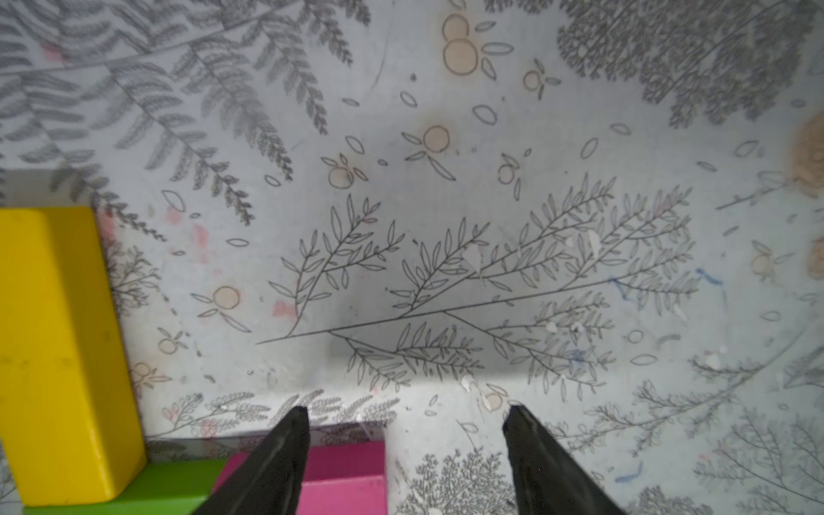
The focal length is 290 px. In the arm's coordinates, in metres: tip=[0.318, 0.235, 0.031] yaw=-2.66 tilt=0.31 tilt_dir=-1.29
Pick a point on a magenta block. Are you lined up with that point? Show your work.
Magenta block: pixel (344, 478)
Going straight down, the gripper lands at: (406, 388)
Gap right in the image ≈ -0.023 m
Gap up in the image ≈ -0.024 m
Image right, in the arm's axes = (cos(yaw), sin(yaw)) = (cos(-2.66), sin(-2.66)) = (-0.886, -0.463)
Image up, in the arm's axes = (-sin(yaw), cos(yaw)) = (0.463, -0.886)
Move = gap right * image right + gap up * image up = -0.023 * (-0.886, -0.463) + (-0.024) * (0.463, -0.886) = (0.009, 0.032) m
Target = tip + move = (0.318, 0.235) + (0.009, 0.032) = (0.327, 0.267) m
Distance to move = sqrt(0.009^2 + 0.032^2) = 0.033 m
Lined up (within 0.02 m)? 0.033 >= 0.02, so no
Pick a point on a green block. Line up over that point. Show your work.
Green block: pixel (170, 489)
Going straight down, the gripper lands at: (406, 388)
Gap right in the image ≈ -0.083 m
Gap up in the image ≈ -0.025 m
Image right, in the arm's axes = (cos(yaw), sin(yaw)) = (cos(-2.66), sin(-2.66)) = (-0.886, -0.463)
Image up, in the arm's axes = (-sin(yaw), cos(yaw)) = (0.463, -0.886)
Move = gap right * image right + gap up * image up = -0.083 * (-0.886, -0.463) + (-0.025) * (0.463, -0.886) = (0.062, 0.061) m
Target = tip + move = (0.318, 0.235) + (0.062, 0.061) = (0.380, 0.296) m
Distance to move = sqrt(0.062^2 + 0.061^2) = 0.087 m
Lined up before moving (within 0.02 m)? 0.087 >= 0.02, so no
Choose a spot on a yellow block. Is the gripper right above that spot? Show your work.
Yellow block: pixel (70, 426)
Going straight down, the gripper lands at: (406, 388)
Gap right in the image ≈ -0.106 m
Gap up in the image ≈ 0.002 m
Image right, in the arm's axes = (cos(yaw), sin(yaw)) = (cos(-2.66), sin(-2.66)) = (-0.886, -0.463)
Image up, in the arm's axes = (-sin(yaw), cos(yaw)) = (0.463, -0.886)
Move = gap right * image right + gap up * image up = -0.106 * (-0.886, -0.463) + 0.002 * (0.463, -0.886) = (0.095, 0.047) m
Target = tip + move = (0.318, 0.235) + (0.095, 0.047) = (0.413, 0.282) m
Distance to move = sqrt(0.095^2 + 0.047^2) = 0.106 m
Lined up (within 0.02 m)? 0.106 >= 0.02, so no
